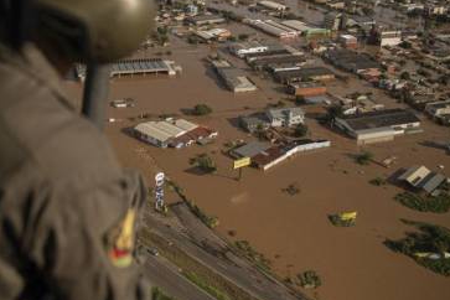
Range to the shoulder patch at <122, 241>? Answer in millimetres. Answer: 1131
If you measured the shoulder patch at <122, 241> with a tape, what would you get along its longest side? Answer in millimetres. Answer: 90
